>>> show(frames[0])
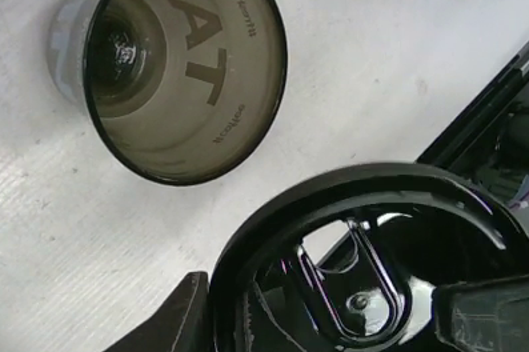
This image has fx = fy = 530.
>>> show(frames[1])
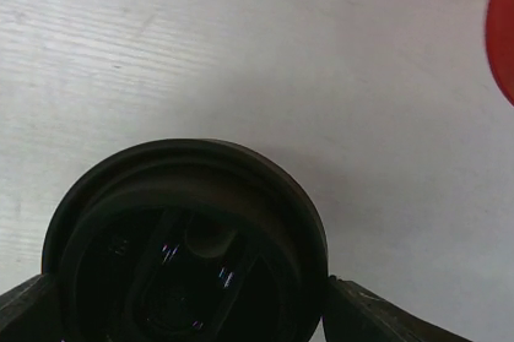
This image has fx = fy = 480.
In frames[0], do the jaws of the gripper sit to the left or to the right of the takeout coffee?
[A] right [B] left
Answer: [A]
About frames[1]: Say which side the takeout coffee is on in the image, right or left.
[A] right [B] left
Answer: [B]
